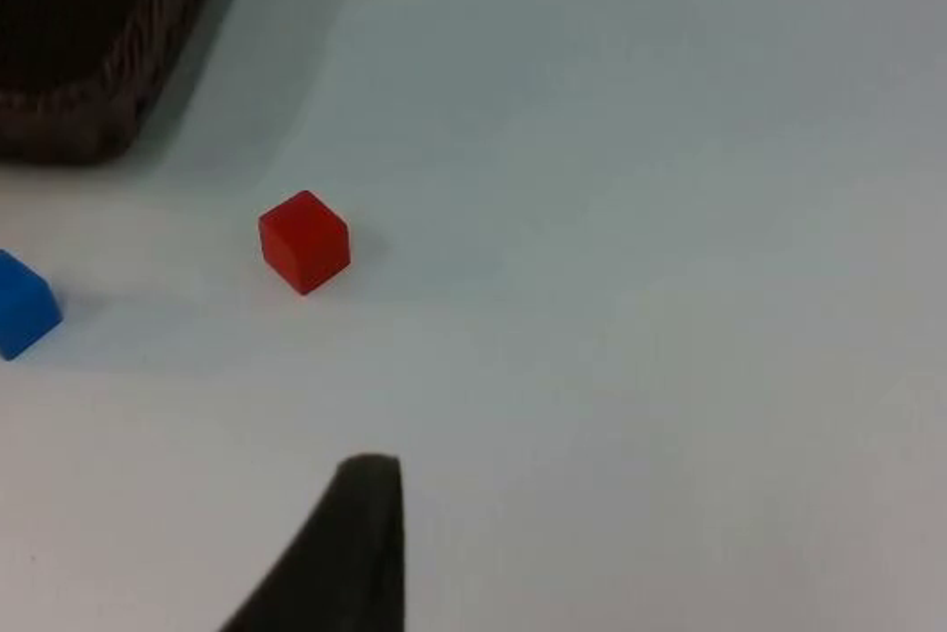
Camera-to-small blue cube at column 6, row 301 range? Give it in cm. Approximately 45.8 centimeters.
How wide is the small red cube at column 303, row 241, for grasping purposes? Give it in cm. Approximately 4.3 centimeters.
